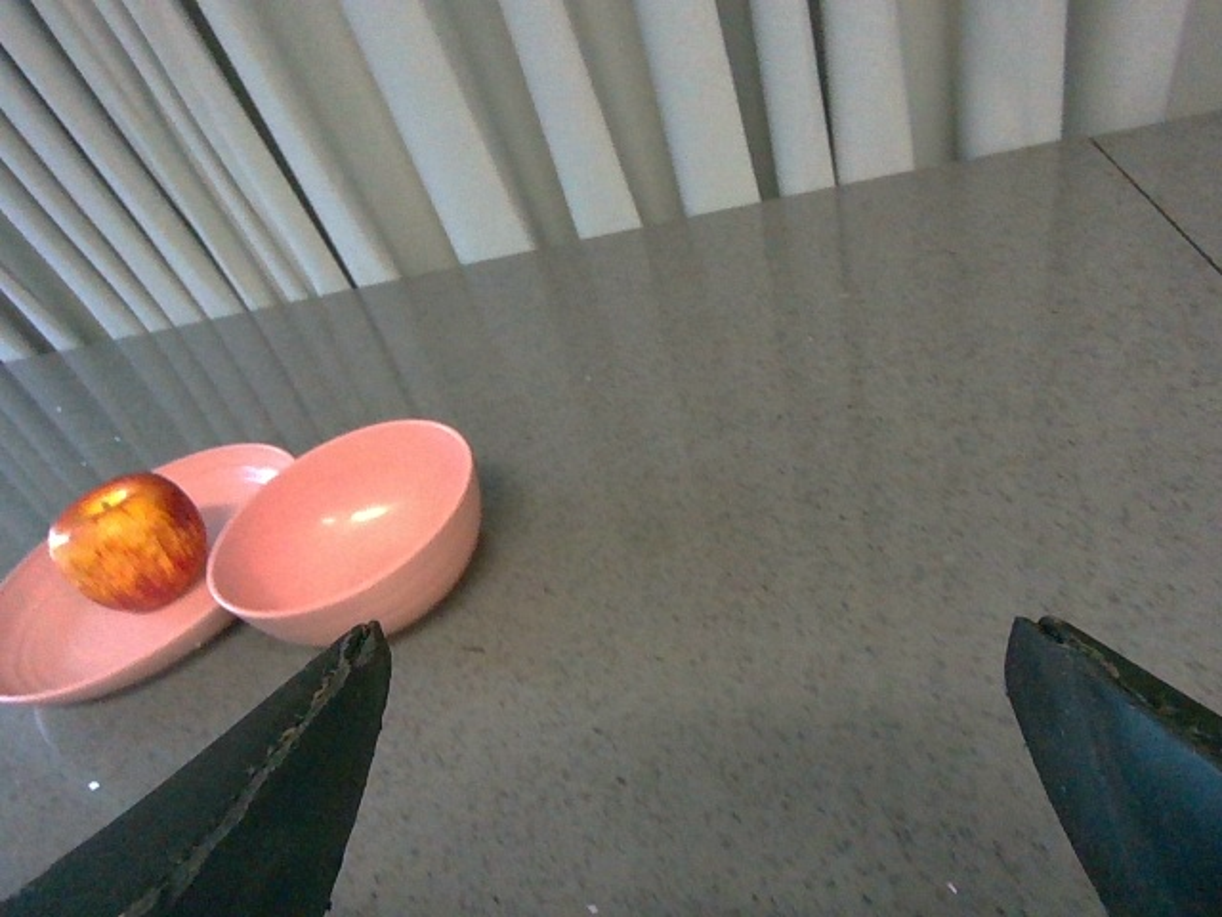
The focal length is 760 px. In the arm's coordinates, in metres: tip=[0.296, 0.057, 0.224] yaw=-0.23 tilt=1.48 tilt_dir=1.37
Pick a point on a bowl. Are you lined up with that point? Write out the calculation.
Bowl: pixel (350, 532)
Where the gripper would land if it went straight down: below the picture
Gap right in the picture ~ -0.203 m
Gap up in the picture ~ 0.251 m
Picture right, in the arm's axes = (cos(yaw), sin(yaw)) = (cos(-0.23), sin(-0.23)) = (0.974, -0.228)
Picture up, in the arm's axes = (-sin(yaw), cos(yaw)) = (0.228, 0.974)
Move = gap right * picture right + gap up * picture up = -0.203 * (0.974, -0.228) + 0.251 * (0.228, 0.974) = (-0.140, 0.291) m
Target = tip + move = (0.296, 0.057) + (-0.140, 0.291) = (0.156, 0.348) m
Length of the move = sqrt((-0.140)**2 + 0.291**2) = 0.323 m
Lined up (within 0.02 m)? 0.323 >= 0.02, so no
